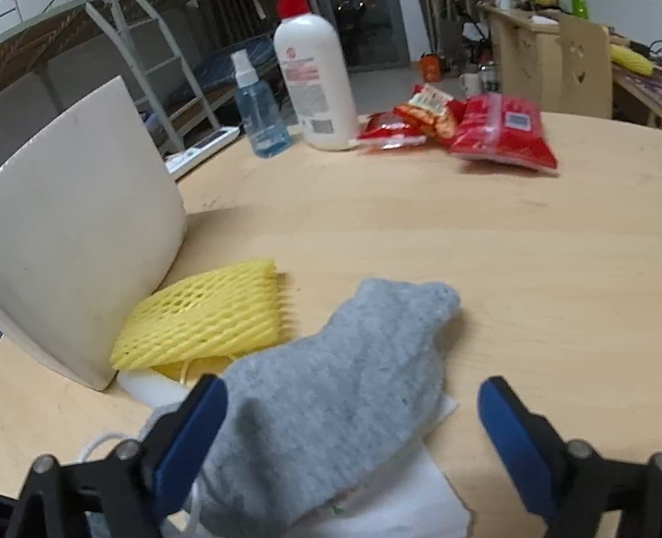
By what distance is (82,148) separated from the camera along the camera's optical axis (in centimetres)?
17.3

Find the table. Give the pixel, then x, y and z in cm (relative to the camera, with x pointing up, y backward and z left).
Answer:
(573, 307), at (-2.0, -15.2, -13.3)

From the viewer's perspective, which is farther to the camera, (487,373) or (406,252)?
(406,252)

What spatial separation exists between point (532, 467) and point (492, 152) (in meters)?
0.24

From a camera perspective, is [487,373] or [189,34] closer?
[487,373]

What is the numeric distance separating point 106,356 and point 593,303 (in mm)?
312

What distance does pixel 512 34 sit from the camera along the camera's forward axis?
4.651 ft

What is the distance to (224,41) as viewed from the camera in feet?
10.13

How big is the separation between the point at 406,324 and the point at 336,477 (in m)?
0.07

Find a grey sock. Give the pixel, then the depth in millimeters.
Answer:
[346,407], 115 millimeters

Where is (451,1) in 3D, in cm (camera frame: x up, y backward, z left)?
(248.9, -225.9, -104.4)

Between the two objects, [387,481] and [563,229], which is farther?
[563,229]

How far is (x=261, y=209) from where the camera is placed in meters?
0.30

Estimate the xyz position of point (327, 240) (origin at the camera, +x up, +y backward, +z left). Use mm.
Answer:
(20, -241, 3)

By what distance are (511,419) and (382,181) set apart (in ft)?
0.76

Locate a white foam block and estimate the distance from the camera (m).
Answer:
(68, 229), 0.169 m

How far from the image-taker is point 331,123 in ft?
1.02

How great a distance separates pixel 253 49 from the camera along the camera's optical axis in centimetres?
271.8

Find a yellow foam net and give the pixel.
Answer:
(206,324)

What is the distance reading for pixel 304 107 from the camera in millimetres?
318

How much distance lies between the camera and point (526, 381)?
0.443ft
